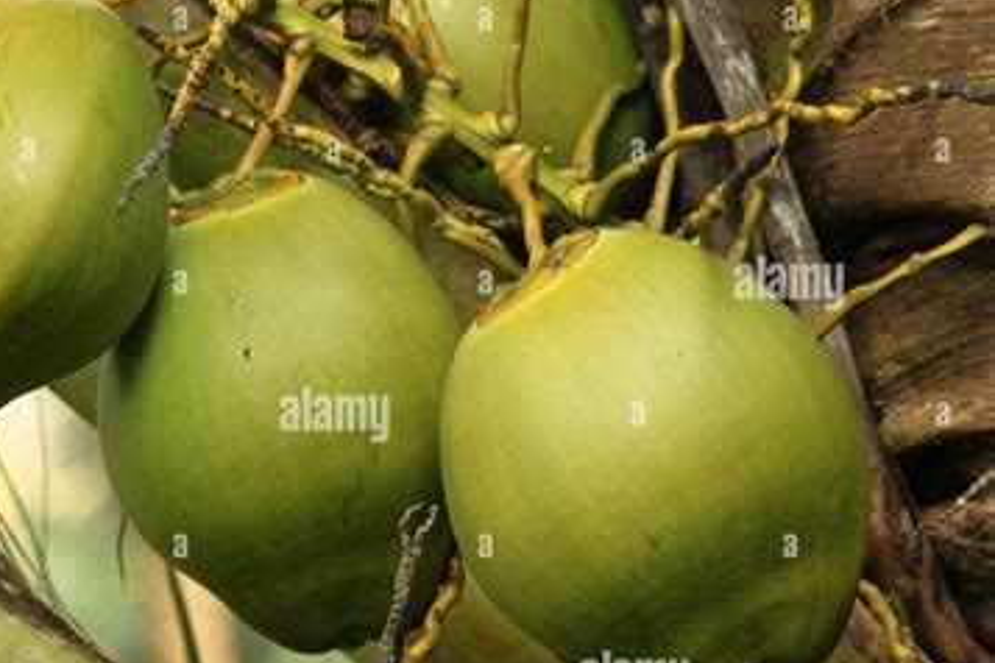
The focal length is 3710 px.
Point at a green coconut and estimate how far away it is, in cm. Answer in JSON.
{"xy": [285, 405], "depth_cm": 163.6}
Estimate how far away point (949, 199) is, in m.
1.810
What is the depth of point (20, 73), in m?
1.614
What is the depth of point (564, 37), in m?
1.811
